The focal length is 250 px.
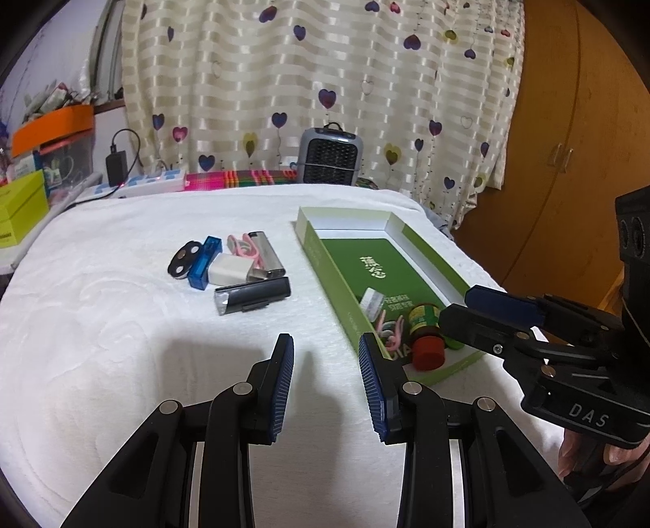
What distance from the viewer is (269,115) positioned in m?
0.55

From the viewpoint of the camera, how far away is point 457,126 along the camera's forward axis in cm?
71.2

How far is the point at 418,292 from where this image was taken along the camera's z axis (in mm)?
272

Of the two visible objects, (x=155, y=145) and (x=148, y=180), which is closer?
(x=148, y=180)

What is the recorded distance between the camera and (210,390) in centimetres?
15.0

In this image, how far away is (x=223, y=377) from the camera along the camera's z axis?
0.16 metres

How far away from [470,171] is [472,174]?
20 mm

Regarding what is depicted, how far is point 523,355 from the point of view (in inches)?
3.04

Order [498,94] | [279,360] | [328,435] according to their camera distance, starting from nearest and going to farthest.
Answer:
[279,360], [328,435], [498,94]

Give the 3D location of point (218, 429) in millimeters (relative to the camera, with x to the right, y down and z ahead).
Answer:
(-30, 44, 57)

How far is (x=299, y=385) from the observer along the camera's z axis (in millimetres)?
169

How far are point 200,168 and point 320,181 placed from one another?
1.185ft

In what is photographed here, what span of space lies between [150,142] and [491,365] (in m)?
0.84

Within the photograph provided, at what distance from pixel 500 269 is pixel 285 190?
917 millimetres

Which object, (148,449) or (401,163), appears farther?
(401,163)

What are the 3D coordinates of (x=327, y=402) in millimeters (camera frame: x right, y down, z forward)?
(2, 90, 162)

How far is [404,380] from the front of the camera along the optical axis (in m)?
0.08
